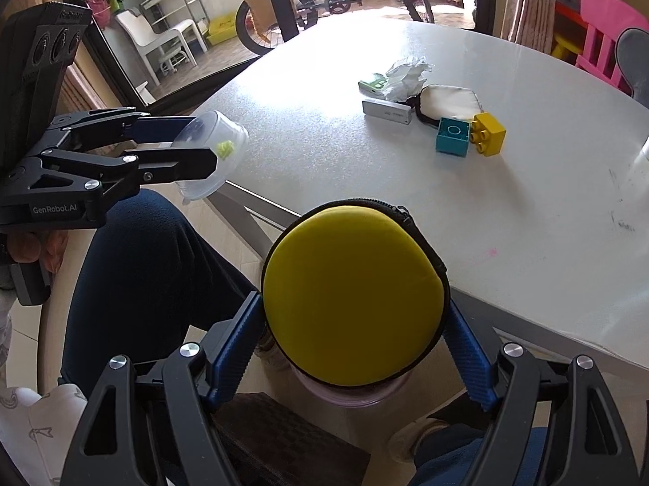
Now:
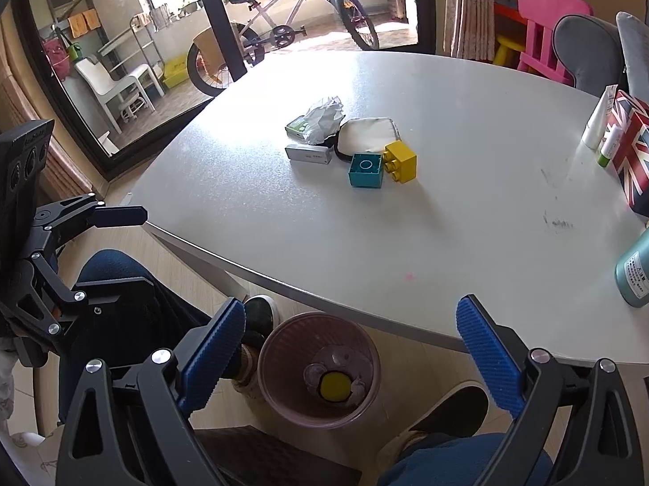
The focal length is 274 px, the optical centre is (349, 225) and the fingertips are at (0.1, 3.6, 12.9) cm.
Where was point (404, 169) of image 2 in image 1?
[493, 141]
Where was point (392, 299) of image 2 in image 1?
[473, 273]
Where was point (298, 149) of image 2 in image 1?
[377, 104]
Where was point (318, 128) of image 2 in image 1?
[401, 86]
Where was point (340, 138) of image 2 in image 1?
[422, 100]
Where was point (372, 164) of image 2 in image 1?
[460, 130]
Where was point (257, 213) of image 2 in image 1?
[327, 165]
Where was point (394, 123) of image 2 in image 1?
[476, 96]
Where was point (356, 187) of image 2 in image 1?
[439, 152]
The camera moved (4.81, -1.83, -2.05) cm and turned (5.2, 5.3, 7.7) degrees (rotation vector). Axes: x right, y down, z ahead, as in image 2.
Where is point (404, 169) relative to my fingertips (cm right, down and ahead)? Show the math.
Same point in image 1: (493, 141)
Lens distortion: too large to triangulate
Depth by eye ≈ 26.8 cm
Right of the camera ≈ 5.5 cm
Down from the camera ≈ -5.7 cm
From the fingertips = (right, down, depth) - fingertips = (5.5, -5.7, 26.8) - (0.1, 3.6, 12.9) = (5.4, -9.3, 13.9) cm
Between the fingers? no
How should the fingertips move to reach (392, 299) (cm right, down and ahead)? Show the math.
Same point in image 1: (473, 273)
Lens distortion: too large to triangulate
Depth by eye ≈ 21.6 cm
Right of the camera ≈ 3.5 cm
Down from the camera ≈ 6.0 cm
From the fingertips = (right, down, depth) - fingertips = (3.5, 6.0, 21.6) - (0.1, 3.6, 12.9) = (3.4, 2.4, 8.7) cm
Between the fingers? no
